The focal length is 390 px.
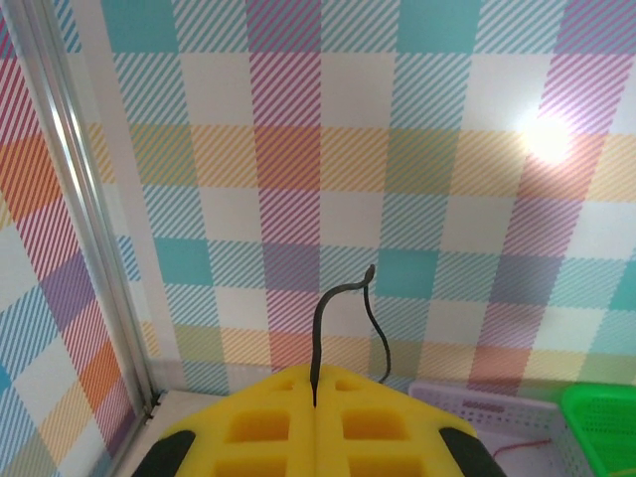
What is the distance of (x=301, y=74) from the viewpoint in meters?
0.47

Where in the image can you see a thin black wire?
(316, 339)

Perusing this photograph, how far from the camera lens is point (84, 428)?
61.3 centimetres

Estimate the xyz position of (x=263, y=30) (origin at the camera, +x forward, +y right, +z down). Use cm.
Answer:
(45.5, -5.7, -24.6)

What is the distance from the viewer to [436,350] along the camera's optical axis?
656mm

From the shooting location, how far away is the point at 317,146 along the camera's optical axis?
1.688 ft

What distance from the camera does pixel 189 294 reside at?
0.66 metres

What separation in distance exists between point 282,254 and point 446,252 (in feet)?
0.80

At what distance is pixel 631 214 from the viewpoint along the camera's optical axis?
511 mm

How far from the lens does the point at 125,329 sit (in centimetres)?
68.5

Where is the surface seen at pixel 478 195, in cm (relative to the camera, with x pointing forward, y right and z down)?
(52.2, 22.3, -6.0)

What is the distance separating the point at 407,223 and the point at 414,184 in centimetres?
5.8

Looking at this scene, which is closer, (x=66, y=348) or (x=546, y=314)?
(x=66, y=348)

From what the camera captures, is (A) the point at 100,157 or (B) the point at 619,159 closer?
(B) the point at 619,159

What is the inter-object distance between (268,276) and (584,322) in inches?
19.58

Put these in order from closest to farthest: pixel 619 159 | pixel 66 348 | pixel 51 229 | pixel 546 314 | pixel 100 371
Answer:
pixel 619 159, pixel 51 229, pixel 66 348, pixel 546 314, pixel 100 371

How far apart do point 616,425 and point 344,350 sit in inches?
18.79

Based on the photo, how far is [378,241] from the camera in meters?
0.57
